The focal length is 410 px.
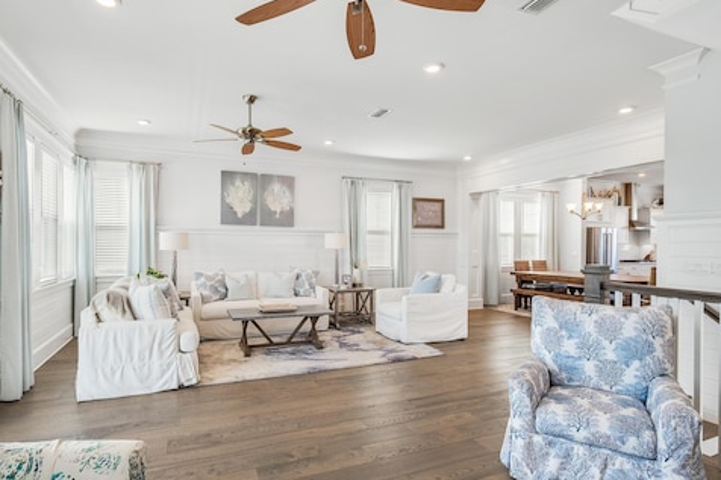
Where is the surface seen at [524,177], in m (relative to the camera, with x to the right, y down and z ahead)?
(2.56, -0.97, 6.58)

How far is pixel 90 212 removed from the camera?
536cm

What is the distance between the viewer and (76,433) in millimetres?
2625

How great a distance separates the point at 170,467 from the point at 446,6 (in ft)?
9.34

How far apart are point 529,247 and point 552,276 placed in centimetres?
199

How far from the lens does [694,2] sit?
8.29 feet

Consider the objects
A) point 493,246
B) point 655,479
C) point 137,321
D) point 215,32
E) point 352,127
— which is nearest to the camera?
point 655,479

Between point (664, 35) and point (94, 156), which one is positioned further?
point (94, 156)

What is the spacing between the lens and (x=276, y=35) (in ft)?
9.58

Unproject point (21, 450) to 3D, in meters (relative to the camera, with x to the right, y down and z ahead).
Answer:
(-1.16, 0.72, 1.31)

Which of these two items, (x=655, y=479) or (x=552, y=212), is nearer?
(x=655, y=479)

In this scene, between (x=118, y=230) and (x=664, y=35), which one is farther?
(x=118, y=230)

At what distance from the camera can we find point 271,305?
5.00 meters

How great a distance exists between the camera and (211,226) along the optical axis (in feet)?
20.6

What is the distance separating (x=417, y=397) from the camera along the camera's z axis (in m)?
3.42

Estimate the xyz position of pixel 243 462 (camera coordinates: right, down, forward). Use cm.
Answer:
(-70, 132, 235)

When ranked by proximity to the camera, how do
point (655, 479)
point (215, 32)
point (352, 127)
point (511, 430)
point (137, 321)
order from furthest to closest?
point (352, 127), point (137, 321), point (215, 32), point (511, 430), point (655, 479)

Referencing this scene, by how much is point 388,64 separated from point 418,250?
4889mm

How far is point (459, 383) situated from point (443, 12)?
9.91 ft

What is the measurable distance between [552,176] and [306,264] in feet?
13.2

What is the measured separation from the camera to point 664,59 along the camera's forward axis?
3455 millimetres

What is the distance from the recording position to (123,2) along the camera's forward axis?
8.15 ft

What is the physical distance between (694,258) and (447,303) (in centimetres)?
254
